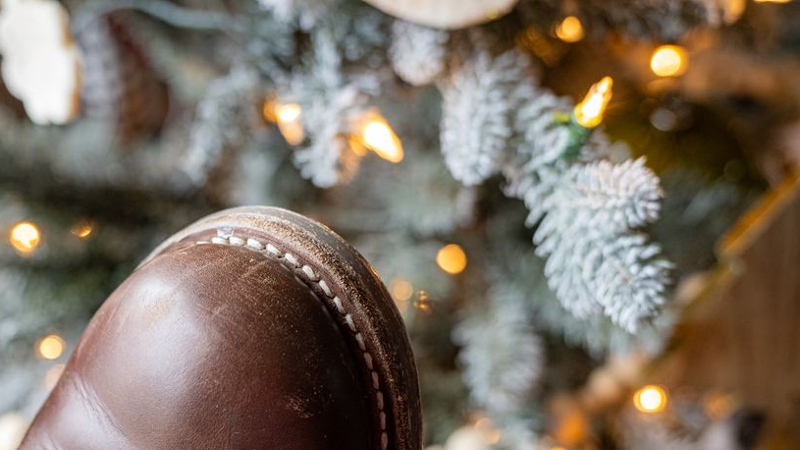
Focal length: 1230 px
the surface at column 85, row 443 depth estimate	0.426 m
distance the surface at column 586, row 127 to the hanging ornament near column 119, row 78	0.303 m
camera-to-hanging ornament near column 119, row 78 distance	0.656 m
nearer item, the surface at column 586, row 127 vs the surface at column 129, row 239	the surface at column 586, row 127
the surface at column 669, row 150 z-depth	0.552 m
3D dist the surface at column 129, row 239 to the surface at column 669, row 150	0.253 m
